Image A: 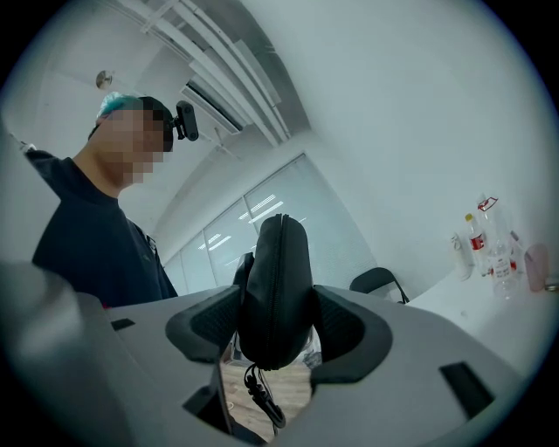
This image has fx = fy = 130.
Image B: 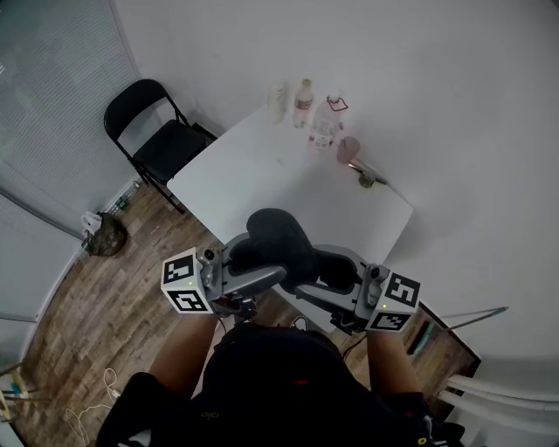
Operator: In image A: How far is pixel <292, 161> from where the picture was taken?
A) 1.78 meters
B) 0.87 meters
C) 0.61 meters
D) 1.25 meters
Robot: A
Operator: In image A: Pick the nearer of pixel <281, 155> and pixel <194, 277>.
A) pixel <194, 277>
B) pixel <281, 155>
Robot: B
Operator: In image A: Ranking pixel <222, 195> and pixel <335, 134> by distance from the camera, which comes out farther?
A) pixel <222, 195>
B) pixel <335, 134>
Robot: A
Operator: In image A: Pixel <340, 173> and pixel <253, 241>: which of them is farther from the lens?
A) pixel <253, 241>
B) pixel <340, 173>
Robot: A
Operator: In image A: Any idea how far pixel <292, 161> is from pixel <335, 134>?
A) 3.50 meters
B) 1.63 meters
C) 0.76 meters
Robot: C
